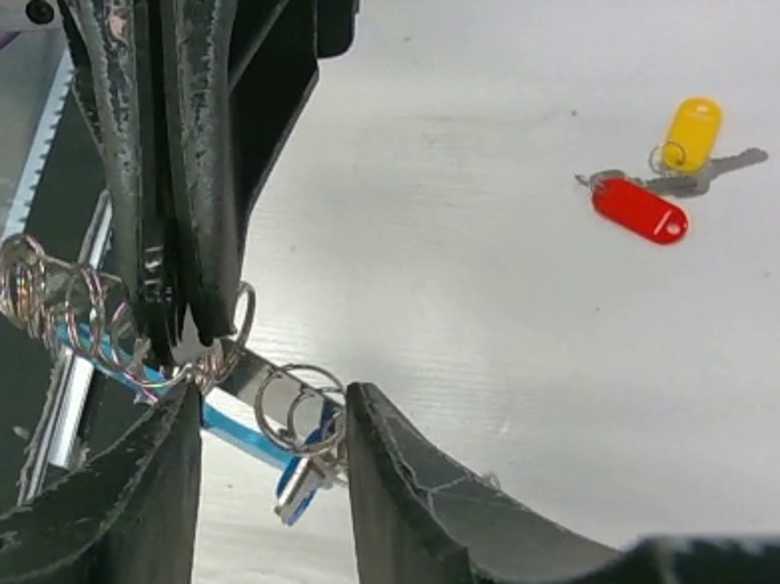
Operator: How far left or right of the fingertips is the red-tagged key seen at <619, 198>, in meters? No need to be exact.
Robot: right 0.17 m
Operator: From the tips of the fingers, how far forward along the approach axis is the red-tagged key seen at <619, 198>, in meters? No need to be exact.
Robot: about 0.21 m
